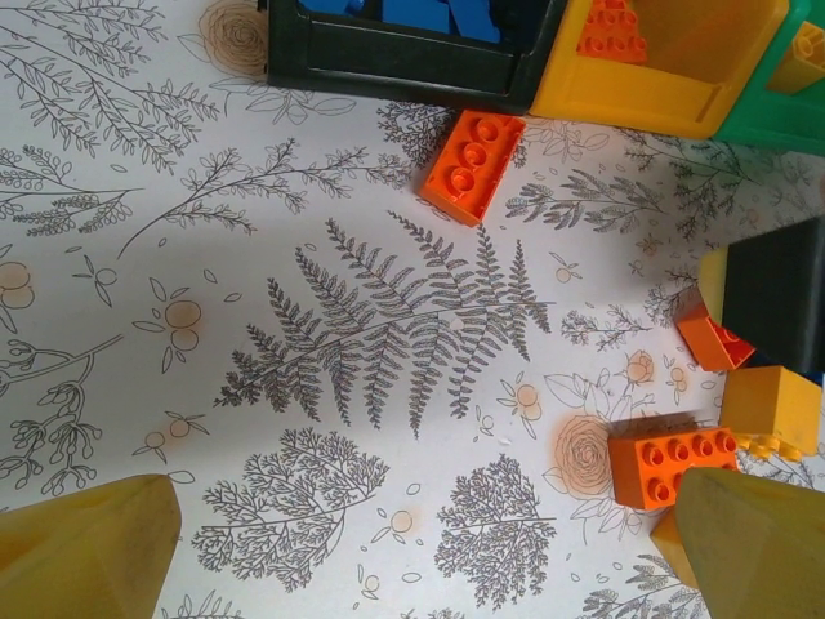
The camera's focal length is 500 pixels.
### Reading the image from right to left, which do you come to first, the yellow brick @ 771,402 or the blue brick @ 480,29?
the yellow brick

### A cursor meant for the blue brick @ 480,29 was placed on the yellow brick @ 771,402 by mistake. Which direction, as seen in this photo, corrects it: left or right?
left

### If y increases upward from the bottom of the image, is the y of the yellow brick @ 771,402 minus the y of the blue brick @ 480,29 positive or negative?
negative

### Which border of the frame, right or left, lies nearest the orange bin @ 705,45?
right

